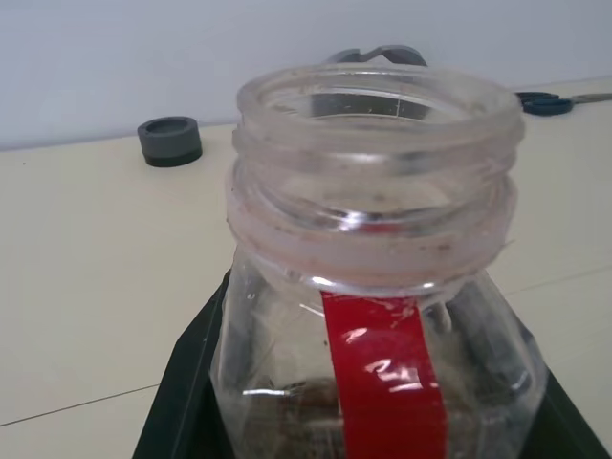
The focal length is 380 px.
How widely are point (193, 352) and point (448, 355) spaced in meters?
0.05

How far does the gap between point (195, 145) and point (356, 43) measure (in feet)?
0.87

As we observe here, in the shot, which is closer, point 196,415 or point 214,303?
point 196,415

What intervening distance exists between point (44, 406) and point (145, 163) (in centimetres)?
31.0

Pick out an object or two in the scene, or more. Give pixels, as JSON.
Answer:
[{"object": "small clear plastic bottle", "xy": [378, 315]}]

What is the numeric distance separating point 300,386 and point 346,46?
516 millimetres

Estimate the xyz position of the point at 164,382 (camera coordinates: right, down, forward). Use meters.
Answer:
(-0.024, 0.026, 0.065)

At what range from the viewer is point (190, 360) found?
6.8 cm

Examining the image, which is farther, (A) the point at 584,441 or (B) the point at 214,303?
(B) the point at 214,303

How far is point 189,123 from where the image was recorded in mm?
423

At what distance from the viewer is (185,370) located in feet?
0.22

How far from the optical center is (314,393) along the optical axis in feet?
0.26

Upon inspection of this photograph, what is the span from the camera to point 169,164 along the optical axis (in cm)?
42.3

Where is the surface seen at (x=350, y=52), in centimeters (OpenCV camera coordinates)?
(6.3, -24.6, 50.0)

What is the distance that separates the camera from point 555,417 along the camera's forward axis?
2.52 inches

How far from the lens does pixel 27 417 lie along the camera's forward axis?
0.19 metres

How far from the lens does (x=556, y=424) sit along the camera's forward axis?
63 mm
